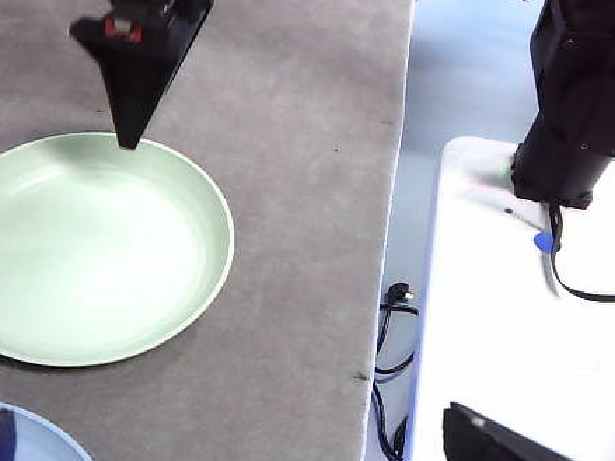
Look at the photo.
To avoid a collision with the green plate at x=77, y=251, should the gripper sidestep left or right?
right
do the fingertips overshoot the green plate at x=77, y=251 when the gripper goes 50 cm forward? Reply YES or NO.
YES
